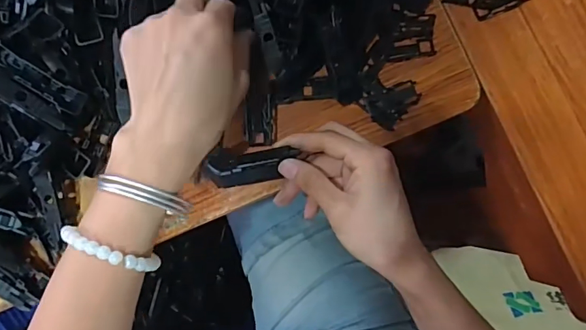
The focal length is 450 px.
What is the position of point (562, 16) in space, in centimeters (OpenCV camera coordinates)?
(21.4, -11.9, 38.4)

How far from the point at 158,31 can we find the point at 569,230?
1.107ft

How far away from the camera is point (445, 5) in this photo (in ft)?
1.240

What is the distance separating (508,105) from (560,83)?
0.146 feet

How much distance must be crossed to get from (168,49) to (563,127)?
0.308 m

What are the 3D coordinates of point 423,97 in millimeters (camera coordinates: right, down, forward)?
(102, -54, 373)

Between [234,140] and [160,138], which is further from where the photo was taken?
[234,140]

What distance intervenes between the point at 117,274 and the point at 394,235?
6.85 inches

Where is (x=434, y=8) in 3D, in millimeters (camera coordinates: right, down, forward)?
(111, -126, 376)

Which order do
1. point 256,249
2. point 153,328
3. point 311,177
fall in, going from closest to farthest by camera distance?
point 311,177
point 256,249
point 153,328

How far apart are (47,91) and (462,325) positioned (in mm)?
329

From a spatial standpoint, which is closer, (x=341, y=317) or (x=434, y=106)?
(x=434, y=106)

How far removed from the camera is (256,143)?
14.01 inches

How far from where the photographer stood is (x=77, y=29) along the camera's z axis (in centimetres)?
30.3

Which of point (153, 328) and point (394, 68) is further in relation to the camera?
point (153, 328)

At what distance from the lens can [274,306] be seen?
1.565 feet

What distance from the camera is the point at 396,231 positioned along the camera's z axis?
11.86 inches

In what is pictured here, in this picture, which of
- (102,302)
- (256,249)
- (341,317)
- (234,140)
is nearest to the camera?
(102,302)

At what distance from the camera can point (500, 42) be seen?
0.380 m

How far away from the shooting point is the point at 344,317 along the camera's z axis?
0.450 meters

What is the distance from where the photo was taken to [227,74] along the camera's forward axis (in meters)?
0.266

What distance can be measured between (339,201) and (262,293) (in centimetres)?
22.8

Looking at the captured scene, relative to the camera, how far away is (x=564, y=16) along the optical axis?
38.4 centimetres
